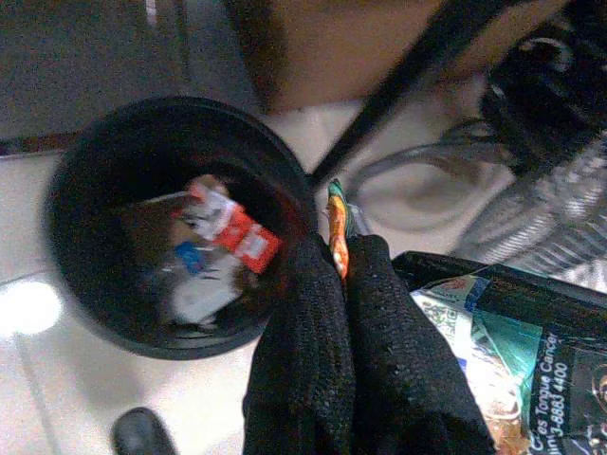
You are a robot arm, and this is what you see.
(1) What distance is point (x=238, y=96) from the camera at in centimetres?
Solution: 65.0 cm
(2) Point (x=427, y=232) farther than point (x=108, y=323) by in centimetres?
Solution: 40.2 cm
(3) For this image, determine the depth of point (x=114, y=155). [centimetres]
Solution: 41.4 cm
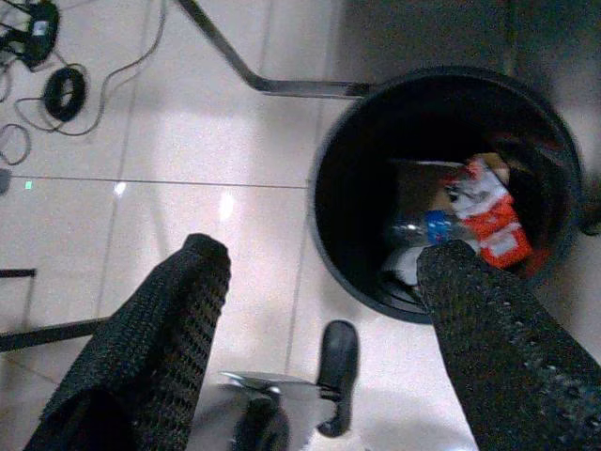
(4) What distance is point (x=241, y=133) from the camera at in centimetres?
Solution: 77.3 cm
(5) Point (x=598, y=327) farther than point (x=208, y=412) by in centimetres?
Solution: 18.6 cm
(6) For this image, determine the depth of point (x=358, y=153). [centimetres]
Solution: 47.7 cm
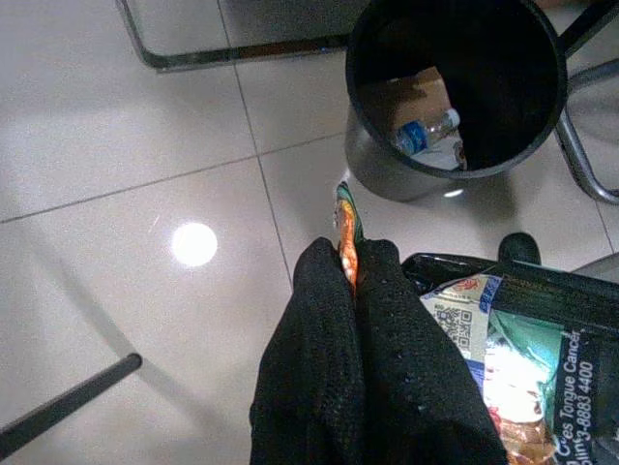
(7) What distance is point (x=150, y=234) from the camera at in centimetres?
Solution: 64.9 cm
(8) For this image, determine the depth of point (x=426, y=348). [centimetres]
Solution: 6.1 cm
